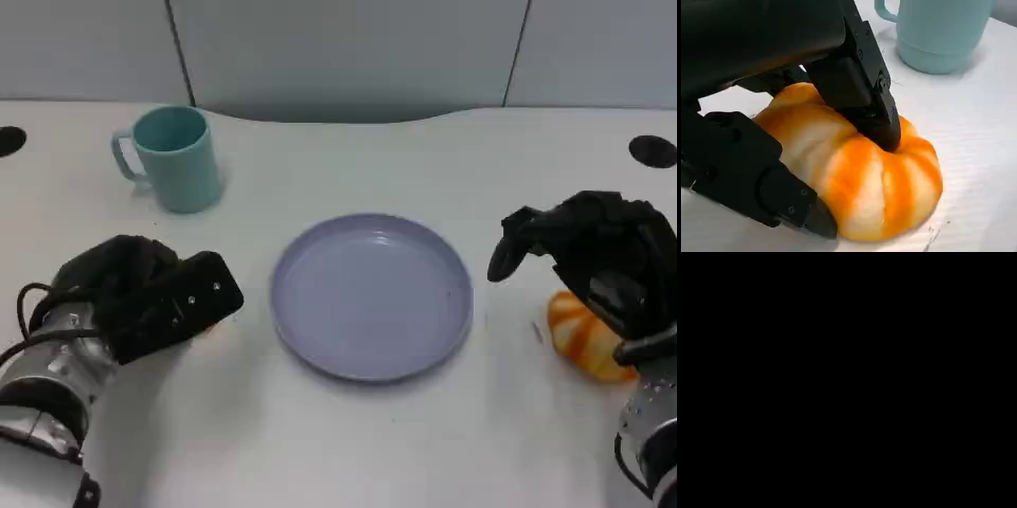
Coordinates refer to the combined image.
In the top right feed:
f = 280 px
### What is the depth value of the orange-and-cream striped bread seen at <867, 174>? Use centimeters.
12.6 centimeters.

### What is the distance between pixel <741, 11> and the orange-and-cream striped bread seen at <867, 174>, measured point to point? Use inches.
3.4 inches.

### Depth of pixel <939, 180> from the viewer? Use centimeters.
14.7 centimeters.

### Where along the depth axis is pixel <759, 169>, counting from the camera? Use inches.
3.5 inches.

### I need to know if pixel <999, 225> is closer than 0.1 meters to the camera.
No.

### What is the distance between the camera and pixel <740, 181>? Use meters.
0.084 meters.

